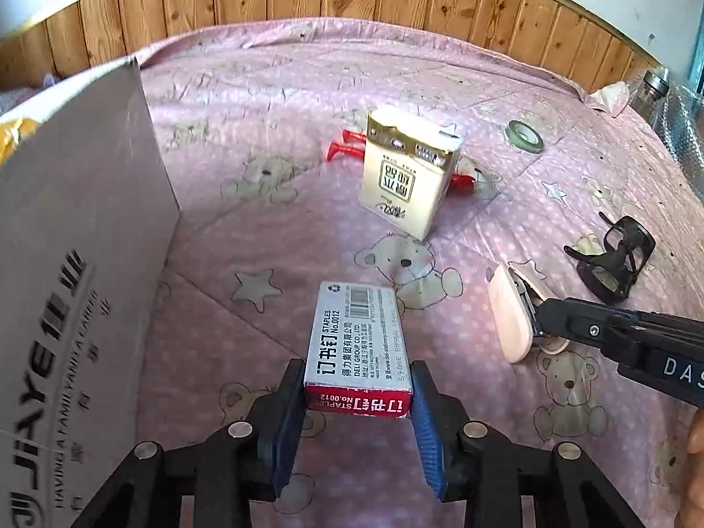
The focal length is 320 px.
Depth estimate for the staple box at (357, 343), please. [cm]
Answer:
Looks like 12 centimetres.
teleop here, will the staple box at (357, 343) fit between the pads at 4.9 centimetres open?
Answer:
yes
